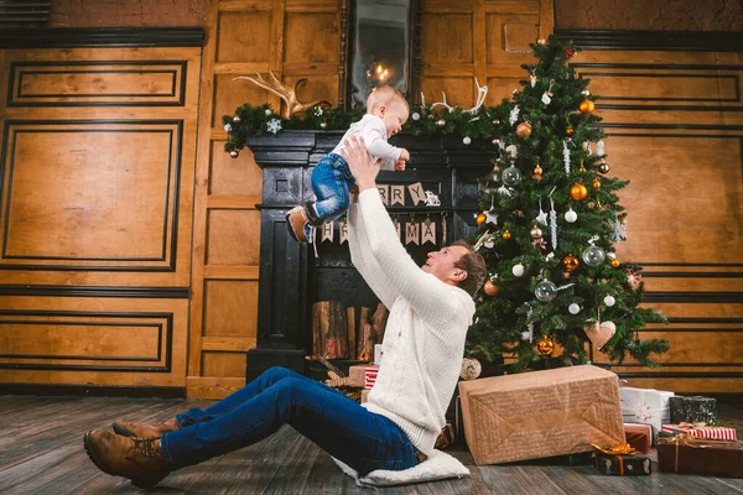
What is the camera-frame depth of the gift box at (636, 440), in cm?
232.6
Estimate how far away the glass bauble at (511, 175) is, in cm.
282.2
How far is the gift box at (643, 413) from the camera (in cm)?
252.9
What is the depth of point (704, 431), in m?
2.14
